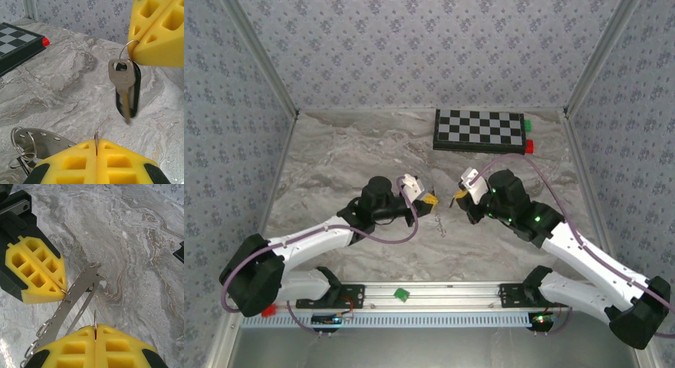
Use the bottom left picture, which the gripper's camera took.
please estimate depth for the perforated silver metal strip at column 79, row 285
16.7 centimetres
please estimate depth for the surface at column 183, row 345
28.4 centimetres
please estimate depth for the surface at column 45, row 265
13.5 centimetres
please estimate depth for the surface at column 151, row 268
38.1 centimetres
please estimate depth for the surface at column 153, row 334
29.6 centimetres
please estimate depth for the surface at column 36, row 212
50.4 centimetres
